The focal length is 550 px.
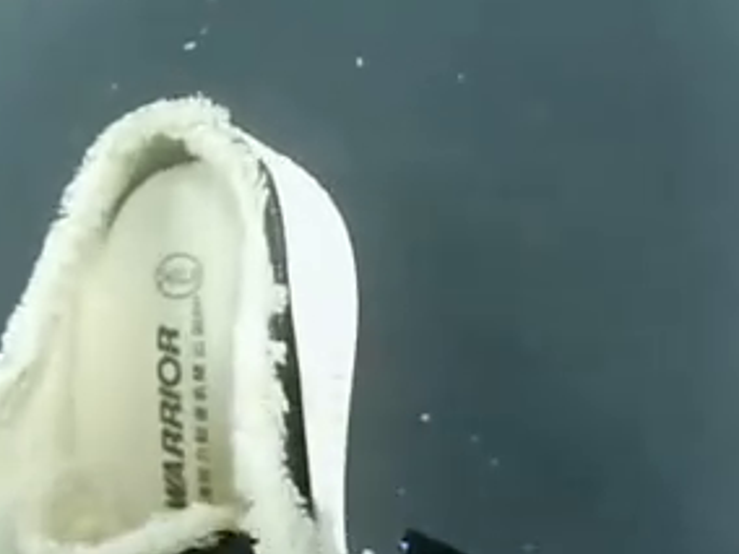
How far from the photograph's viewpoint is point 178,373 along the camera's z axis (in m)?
0.12

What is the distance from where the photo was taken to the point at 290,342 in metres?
0.10

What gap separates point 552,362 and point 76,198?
13.7 cm

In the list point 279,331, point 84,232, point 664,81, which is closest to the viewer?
point 279,331

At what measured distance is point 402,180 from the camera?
0.16 meters

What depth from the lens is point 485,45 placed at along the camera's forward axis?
0.545ft

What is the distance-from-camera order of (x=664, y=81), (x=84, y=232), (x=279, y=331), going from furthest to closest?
1. (x=664, y=81)
2. (x=84, y=232)
3. (x=279, y=331)

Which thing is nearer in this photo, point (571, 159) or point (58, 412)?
point (58, 412)

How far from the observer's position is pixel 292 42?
0.583 feet

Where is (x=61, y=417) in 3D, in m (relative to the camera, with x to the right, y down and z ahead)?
(-0.070, 0.030, 0.108)

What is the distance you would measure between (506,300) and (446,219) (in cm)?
2.9

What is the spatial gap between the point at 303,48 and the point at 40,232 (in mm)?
120

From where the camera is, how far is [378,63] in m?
0.17

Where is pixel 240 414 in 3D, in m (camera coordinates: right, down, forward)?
(-0.022, 0.023, 0.089)

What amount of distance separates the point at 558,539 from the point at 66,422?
13.5 cm

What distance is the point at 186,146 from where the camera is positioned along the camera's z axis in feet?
0.42

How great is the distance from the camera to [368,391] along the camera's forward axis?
6.11 inches

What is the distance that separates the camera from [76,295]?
125 millimetres

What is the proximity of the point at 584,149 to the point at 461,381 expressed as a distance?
0.08 metres

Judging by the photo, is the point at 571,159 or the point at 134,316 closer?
the point at 134,316

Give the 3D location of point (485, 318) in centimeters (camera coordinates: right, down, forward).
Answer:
(3.3, 1.1, 15.3)

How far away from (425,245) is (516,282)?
0.03 m

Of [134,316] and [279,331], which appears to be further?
[134,316]
